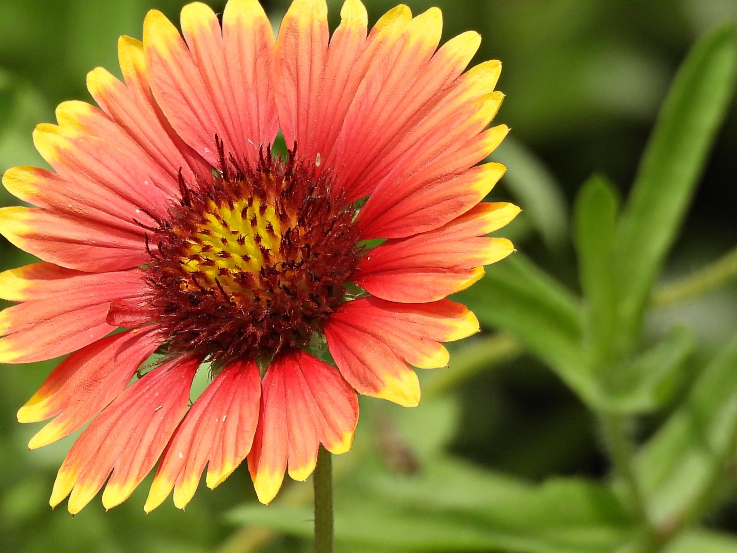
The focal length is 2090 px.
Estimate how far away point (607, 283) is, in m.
0.212
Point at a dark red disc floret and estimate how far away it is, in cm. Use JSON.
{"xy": [252, 260], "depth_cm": 20.8}
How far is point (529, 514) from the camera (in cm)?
22.1
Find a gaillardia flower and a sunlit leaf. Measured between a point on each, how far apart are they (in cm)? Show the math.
Gaillardia flower: pixel (248, 242), depth ≈ 21.0 cm
Sunlit leaf: pixel (673, 166), depth ≈ 21.9 cm
Offset in the image plane ≈ 4.5 cm
Depth offset = 21.9 − 21.0 = 0.9 cm
Distance = √(offset in the image plane² + depth offset²) = √(4.5² + 0.9²) = 4.6 cm
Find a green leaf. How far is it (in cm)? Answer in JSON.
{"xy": [465, 516], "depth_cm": 22.0}
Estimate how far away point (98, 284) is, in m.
0.202
